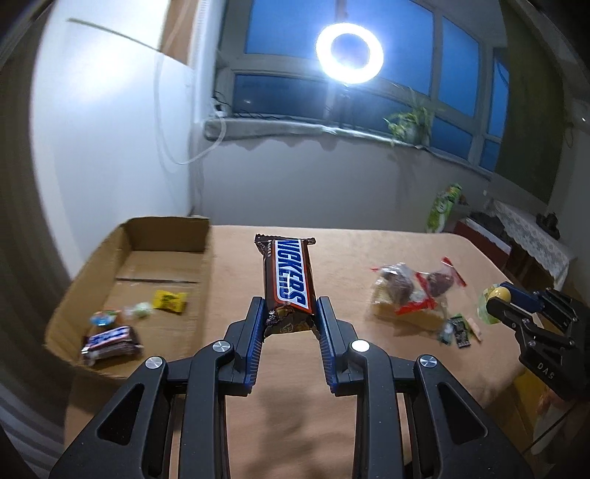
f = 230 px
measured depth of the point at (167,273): 30.2 centimeters
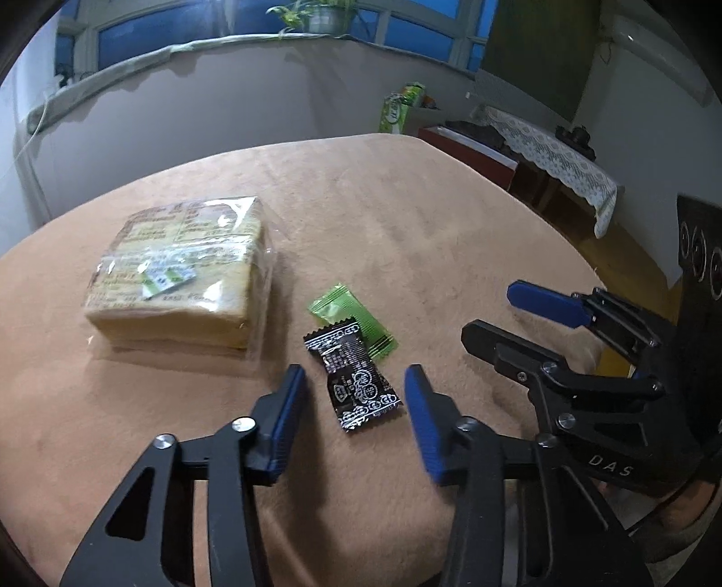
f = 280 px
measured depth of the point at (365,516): 8.9 centimeters
